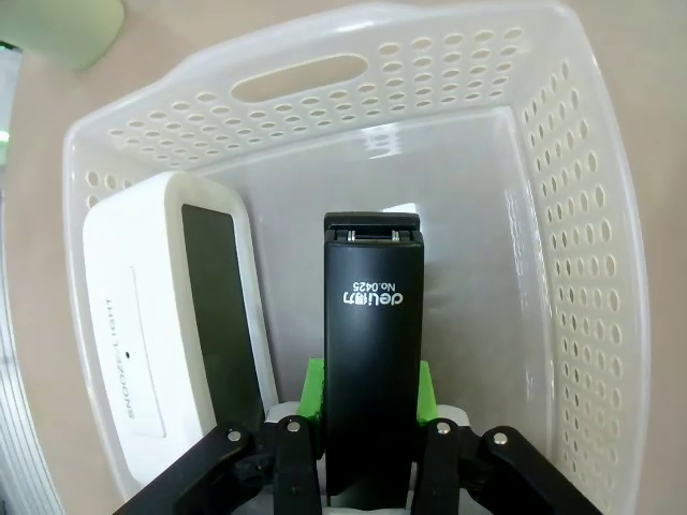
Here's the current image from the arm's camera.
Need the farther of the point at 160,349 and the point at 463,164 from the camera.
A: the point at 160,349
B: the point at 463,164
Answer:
B
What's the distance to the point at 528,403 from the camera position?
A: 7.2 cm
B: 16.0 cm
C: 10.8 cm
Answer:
B
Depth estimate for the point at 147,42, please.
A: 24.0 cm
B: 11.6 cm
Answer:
A
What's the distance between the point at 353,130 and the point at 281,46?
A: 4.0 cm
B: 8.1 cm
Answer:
B
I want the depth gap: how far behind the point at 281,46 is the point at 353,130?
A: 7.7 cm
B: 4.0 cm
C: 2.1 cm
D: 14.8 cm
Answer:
A
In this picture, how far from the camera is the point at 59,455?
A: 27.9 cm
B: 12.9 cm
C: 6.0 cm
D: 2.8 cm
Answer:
A
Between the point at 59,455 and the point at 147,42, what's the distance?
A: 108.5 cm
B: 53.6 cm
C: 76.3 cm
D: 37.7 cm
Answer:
D
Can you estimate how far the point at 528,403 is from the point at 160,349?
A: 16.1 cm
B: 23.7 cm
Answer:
A
